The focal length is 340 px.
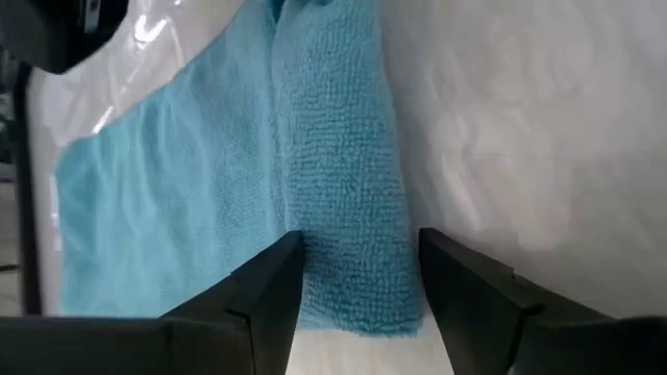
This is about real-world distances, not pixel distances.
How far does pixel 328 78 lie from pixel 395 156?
3.4 centimetres

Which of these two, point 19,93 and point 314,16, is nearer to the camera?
point 314,16

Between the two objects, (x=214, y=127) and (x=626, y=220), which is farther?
(x=214, y=127)

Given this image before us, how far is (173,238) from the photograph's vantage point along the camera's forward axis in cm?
20.0

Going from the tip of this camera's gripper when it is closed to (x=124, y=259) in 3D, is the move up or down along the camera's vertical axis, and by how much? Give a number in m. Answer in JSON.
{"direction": "down", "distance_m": 0.031}

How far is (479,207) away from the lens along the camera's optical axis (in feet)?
0.325

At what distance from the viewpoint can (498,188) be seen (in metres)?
0.096

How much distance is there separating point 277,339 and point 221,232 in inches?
4.20

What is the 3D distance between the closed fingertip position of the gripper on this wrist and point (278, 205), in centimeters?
4.7

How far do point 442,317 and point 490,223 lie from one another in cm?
3.0

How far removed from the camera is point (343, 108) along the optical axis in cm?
10.8

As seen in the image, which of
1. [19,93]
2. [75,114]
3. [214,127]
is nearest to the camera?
[214,127]

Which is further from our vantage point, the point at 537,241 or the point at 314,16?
the point at 314,16

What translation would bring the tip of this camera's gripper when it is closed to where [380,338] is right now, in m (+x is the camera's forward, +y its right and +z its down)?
(0.009, 0.006, 0.033)

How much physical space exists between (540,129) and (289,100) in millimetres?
79

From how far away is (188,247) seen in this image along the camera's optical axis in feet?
0.623

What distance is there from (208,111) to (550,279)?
0.162 metres

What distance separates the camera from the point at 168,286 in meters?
0.202

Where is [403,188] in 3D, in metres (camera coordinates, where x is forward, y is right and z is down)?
(0.106, 0.021, -0.001)

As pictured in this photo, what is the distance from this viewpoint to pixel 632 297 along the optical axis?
7.8 centimetres

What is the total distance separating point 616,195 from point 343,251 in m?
0.072

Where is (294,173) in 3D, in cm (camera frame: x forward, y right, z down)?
(11.7, -1.4, -0.6)

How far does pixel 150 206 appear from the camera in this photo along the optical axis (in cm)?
21.4

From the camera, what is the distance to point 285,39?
12.7cm

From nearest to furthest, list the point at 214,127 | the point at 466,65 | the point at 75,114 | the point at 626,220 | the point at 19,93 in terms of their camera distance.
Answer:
the point at 626,220 → the point at 466,65 → the point at 214,127 → the point at 75,114 → the point at 19,93

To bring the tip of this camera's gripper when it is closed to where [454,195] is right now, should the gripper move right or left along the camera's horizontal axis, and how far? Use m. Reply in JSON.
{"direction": "right", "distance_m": 0.026}

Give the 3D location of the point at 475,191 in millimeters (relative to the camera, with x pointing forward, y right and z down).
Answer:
(100, 41, 0)
